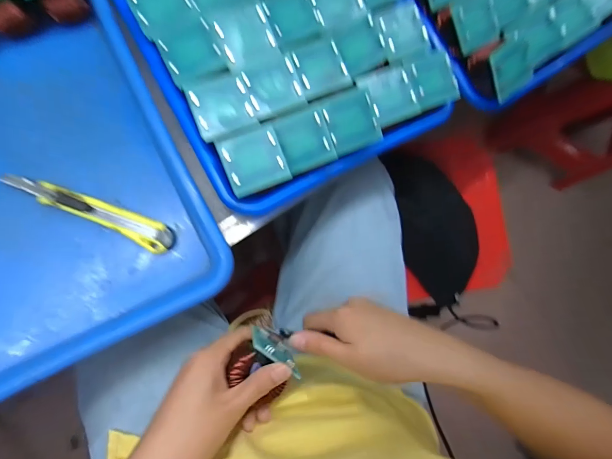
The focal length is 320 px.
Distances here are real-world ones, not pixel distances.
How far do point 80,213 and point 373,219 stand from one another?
11.75 inches

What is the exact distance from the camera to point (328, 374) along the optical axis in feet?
1.13

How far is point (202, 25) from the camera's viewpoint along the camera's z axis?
255mm

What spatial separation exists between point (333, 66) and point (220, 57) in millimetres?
95

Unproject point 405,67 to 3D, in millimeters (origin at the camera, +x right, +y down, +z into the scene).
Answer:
(89, -144, 284)

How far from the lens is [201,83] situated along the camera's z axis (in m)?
0.26

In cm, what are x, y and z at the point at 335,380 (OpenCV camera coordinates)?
(3.1, 15.8, 33.3)

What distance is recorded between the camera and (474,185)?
2.174 ft

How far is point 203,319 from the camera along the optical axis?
1.403ft

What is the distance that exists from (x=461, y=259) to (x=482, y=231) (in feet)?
0.56

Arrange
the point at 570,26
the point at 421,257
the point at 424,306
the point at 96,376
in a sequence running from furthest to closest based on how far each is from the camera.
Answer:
the point at 424,306, the point at 421,257, the point at 96,376, the point at 570,26

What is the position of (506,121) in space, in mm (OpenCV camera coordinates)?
(880, -475, 1403)

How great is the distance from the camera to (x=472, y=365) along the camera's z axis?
25.0cm

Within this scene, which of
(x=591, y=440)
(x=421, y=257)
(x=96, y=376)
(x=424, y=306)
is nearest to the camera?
(x=591, y=440)

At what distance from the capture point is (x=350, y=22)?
0.916 ft

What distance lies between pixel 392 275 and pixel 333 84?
0.24 metres

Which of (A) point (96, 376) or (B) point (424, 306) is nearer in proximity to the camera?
(A) point (96, 376)

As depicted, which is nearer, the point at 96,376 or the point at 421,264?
the point at 96,376

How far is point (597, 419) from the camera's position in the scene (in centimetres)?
23.9

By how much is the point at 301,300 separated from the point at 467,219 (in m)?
0.33

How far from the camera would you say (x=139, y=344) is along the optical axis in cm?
38.1

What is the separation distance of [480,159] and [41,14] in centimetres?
69.0

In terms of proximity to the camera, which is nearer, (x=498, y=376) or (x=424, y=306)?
(x=498, y=376)
